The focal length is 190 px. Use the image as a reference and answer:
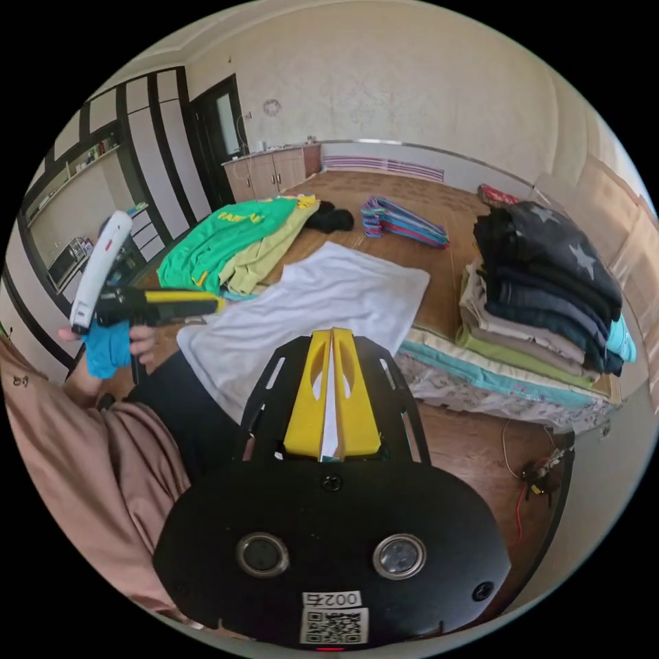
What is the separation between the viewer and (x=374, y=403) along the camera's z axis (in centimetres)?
7.4

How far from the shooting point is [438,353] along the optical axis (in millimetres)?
452

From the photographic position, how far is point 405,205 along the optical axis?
1.018 metres

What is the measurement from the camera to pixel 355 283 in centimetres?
56.0

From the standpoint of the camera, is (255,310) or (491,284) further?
(255,310)

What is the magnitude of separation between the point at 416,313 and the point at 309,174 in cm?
215.4

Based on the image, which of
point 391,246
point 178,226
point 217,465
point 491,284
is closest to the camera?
point 217,465

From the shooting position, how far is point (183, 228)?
243.9 cm

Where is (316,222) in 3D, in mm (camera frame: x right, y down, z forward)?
(-66, -509, 795)

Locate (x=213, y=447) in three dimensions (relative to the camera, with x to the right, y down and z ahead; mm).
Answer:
(-188, 181, 243)

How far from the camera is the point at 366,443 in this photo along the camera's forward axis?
6.1 centimetres

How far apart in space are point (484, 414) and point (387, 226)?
3.763 ft

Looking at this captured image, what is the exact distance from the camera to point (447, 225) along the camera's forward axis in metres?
0.860

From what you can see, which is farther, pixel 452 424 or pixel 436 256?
pixel 452 424

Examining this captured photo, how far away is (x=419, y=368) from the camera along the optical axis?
20.66 inches

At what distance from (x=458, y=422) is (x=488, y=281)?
89.0cm

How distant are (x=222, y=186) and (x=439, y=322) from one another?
13.040 ft

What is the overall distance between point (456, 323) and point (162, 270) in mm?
1297

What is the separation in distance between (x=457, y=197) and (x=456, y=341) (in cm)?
169.3

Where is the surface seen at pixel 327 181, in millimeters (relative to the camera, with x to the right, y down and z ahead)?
(-38, -1426, 1474)

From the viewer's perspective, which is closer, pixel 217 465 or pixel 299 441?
pixel 299 441

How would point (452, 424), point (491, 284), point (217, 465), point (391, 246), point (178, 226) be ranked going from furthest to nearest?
point (178, 226) > point (452, 424) > point (391, 246) > point (491, 284) > point (217, 465)

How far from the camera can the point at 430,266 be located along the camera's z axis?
2.087 feet
